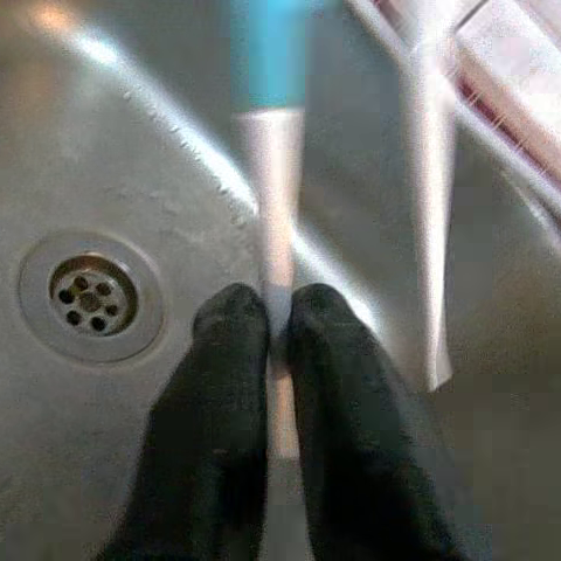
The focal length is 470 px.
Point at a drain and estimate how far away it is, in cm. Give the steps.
Pixel: (91, 300)
Opposite edges: (20, 297), (160, 297)
Size in pixels = 160 - 20 = 140 px
Real size ≈ 8.1 cm
Depth = focal length · real size / size in pixels = 470 · 8.1 / 140 = 27.2 cm
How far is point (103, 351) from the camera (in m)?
0.256
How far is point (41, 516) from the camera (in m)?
0.206
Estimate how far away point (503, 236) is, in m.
0.268
